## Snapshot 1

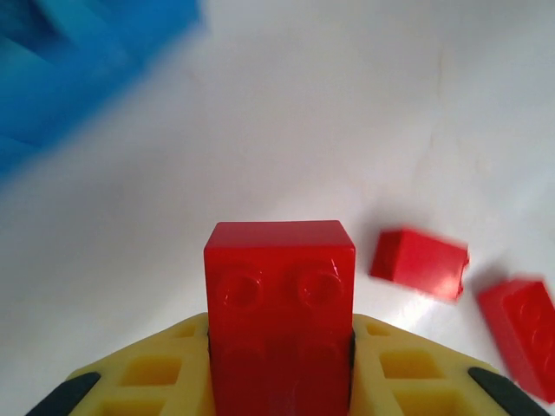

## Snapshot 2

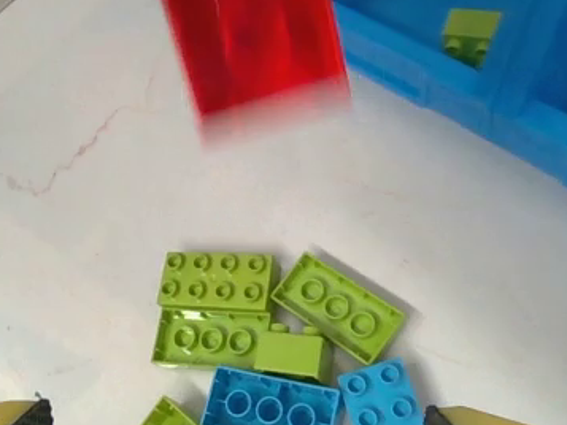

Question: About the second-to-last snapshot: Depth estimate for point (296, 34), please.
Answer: That's 22 cm.

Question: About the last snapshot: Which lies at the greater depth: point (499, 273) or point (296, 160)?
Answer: It would be point (296, 160).

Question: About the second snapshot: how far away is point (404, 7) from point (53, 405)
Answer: roughly 33 cm

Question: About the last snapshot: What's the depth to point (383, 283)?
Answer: Roughly 34 cm from the viewpoint.

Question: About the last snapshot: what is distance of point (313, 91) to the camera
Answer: Point (313, 91) sits about 13 cm away.

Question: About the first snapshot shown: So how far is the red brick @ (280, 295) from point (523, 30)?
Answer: Roughly 29 cm.

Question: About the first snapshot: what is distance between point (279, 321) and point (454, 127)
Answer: That's roughly 21 cm.

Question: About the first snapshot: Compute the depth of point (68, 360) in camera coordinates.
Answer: 18 cm from the camera.

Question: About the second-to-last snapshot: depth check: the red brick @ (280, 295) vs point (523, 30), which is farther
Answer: Probably point (523, 30).

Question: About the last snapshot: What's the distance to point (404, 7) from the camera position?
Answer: About 41 cm.

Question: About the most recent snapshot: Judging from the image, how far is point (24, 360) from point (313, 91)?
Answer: Close to 31 cm.

